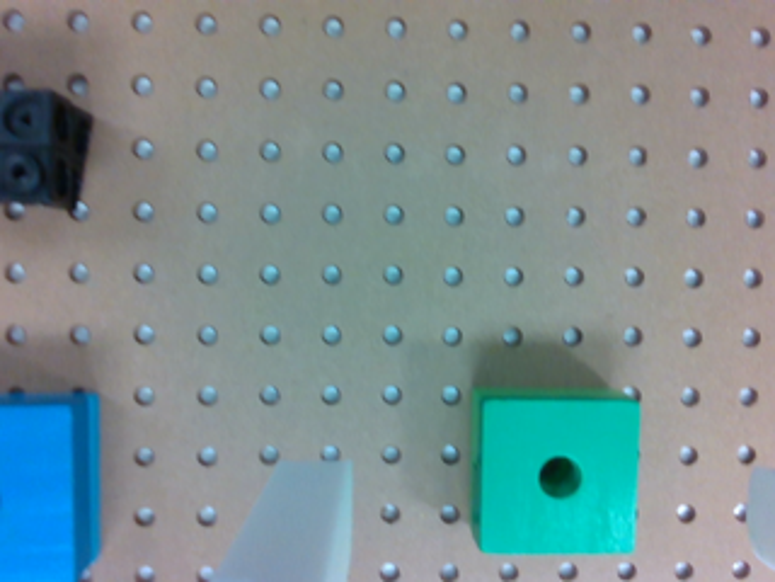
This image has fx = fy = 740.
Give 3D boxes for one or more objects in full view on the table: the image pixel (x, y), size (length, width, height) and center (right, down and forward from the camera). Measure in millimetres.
- green cube: [553, 471], [62, 60, 32], [63, 68, 299] mm

